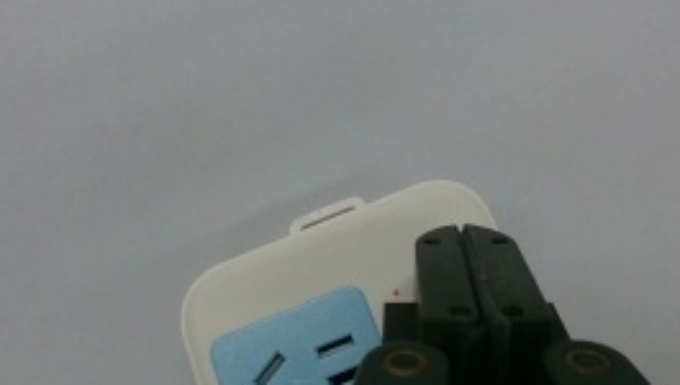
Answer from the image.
Q: What depth would a depth sensor at the camera report for the spot at pixel <88, 119> (centimetres)?
A: 16.9 cm
Q: How far off is the spot at pixel <29, 170> from whoever took this picture (centimetres)?
A: 16.8 cm
Q: How far away does the spot at pixel <568, 316> sit from the point where this was shot (centimetres)?
A: 13.3 cm
Q: Figure out the depth difference between the spot at pixel <170, 96> and the closer spot at pixel <211, 306>
Answer in centimetres.
A: 4.7 cm
